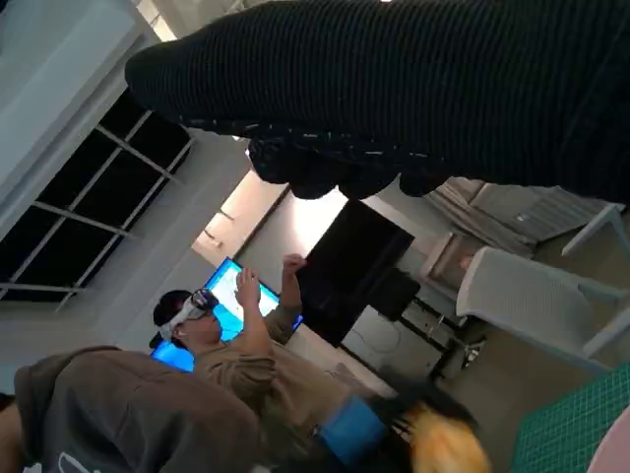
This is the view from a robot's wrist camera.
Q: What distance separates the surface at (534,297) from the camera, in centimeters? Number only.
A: 104.0
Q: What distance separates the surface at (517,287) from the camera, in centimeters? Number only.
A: 107.0
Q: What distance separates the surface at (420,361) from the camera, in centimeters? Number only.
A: 432.6
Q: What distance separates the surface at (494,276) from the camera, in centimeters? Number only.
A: 110.8
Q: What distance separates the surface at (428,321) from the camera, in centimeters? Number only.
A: 438.7
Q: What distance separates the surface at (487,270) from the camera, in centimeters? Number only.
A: 113.2
